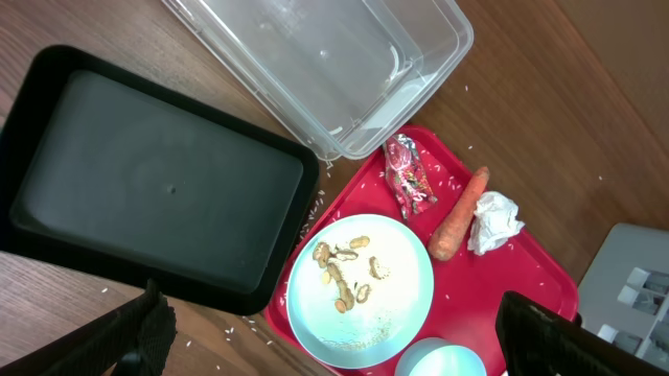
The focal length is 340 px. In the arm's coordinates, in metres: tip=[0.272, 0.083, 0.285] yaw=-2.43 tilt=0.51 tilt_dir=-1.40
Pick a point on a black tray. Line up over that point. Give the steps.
Black tray: at (159, 192)
Spot straight below the gripper: (261, 211)
Error right in the picture ≈ -0.104 m
Error up in the picture ≈ 0.021 m
Picture right, in the arm's axes = (cos(yaw), sin(yaw)) = (cos(-2.43), sin(-2.43)) = (-0.757, -0.653)
Picture up, in the arm's axes = (-sin(yaw), cos(yaw)) = (0.653, -0.757)
Move = error right * picture right + error up * picture up = -0.104 * (-0.757, -0.653) + 0.021 * (0.653, -0.757) = (0.092, 0.052) m
Goal = tip + move = (0.272, 0.083) + (0.092, 0.052) = (0.364, 0.135) m
Length of the move = sqrt(0.092^2 + 0.052^2) = 0.106 m
Lined up before moving (within 0.02 m)? 0.106 >= 0.02, so no
